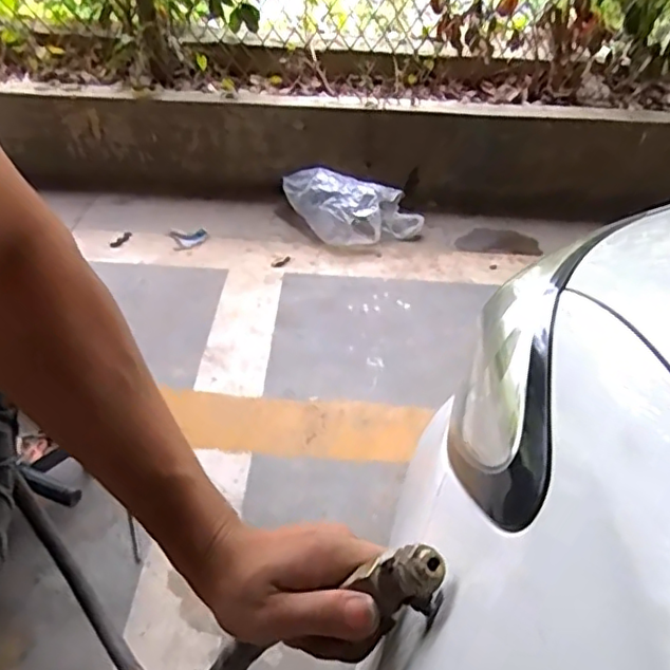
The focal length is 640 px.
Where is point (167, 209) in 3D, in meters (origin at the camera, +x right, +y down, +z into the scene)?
(-0.454, -0.340, 1.733)

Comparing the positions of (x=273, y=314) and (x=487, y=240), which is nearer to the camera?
(x=273, y=314)

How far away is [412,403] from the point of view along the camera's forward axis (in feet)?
4.450

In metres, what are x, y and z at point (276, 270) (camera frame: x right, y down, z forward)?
(-0.151, -0.168, 1.653)

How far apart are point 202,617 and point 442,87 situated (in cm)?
149.1

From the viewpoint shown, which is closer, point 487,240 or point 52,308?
point 52,308

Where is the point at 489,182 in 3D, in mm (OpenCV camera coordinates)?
(419, -413, 1741)

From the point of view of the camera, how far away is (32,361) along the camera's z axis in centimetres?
35.8

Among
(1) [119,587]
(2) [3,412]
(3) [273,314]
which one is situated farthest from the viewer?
(3) [273,314]

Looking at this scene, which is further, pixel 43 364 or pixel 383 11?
pixel 383 11

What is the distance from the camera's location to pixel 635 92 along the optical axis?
5.522 feet

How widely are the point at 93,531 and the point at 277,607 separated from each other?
855 millimetres

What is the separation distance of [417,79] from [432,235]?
43.9cm

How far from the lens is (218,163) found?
178.2cm

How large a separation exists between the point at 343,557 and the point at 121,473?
138mm

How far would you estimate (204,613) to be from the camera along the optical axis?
1008 mm

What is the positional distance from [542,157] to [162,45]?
108.3 centimetres

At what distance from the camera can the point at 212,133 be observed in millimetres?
1741

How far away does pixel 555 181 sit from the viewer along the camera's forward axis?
1.683 meters

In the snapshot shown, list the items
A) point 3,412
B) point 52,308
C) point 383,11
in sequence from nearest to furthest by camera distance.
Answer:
1. point 52,308
2. point 3,412
3. point 383,11

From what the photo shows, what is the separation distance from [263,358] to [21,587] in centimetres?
63.5

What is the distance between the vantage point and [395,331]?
149.8cm

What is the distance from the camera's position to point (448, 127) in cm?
170.2
